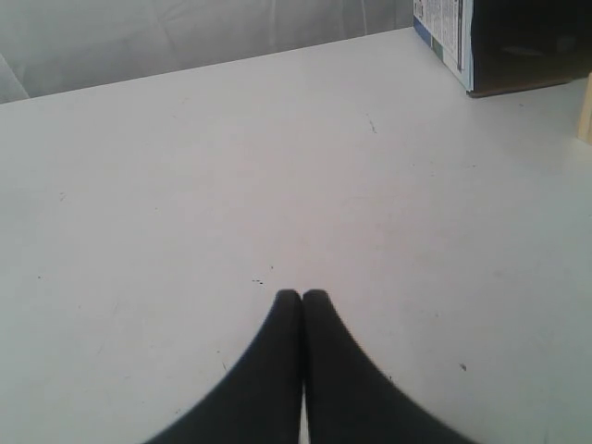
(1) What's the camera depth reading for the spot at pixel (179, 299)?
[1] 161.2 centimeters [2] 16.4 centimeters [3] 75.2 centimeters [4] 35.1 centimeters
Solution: 4
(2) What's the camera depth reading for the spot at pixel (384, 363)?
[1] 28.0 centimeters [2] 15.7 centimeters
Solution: 1
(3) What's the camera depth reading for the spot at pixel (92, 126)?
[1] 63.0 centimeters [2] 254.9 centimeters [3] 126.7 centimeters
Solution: 1
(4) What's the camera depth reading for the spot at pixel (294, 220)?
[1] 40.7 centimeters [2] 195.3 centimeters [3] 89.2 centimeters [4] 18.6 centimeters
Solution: 1
